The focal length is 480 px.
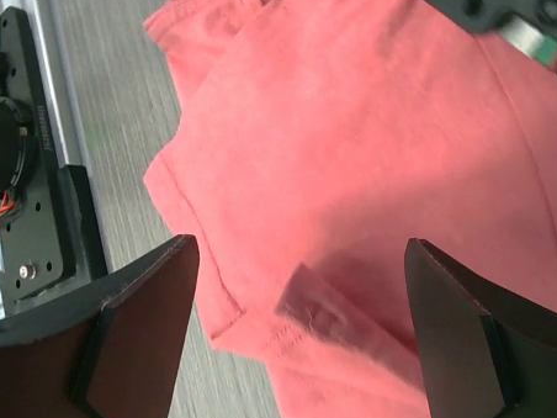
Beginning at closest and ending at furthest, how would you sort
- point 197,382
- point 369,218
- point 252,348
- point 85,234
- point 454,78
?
point 454,78
point 369,218
point 252,348
point 197,382
point 85,234

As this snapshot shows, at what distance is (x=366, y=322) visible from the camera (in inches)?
6.85

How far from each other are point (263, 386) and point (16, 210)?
0.667ft

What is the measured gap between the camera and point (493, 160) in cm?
15.9

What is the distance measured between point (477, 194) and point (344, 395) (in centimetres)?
9.6

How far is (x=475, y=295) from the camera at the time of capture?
0.304 feet

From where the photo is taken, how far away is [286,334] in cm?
19.6

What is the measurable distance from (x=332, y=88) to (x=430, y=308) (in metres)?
0.109

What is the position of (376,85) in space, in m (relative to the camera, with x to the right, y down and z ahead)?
(0.038, -0.048, 0.184)

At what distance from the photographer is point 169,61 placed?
24.9 cm

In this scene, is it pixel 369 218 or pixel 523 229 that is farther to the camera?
pixel 369 218

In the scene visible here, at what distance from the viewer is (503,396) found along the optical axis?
0.074m

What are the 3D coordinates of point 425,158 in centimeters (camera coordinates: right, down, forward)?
(5.4, -1.9, 17.3)

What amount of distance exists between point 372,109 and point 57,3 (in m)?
0.249

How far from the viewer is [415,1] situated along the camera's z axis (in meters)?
0.172

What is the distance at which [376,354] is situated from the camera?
0.559 feet

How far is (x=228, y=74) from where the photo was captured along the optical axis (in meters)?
0.228

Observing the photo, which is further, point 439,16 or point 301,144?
point 301,144

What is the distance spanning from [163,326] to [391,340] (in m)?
0.089

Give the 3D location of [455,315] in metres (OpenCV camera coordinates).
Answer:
(0.036, 0.022, 0.098)

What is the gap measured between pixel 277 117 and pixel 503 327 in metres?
0.154

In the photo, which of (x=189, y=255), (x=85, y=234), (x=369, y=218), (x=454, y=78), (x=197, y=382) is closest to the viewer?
(x=189, y=255)

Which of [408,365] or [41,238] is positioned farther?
[41,238]
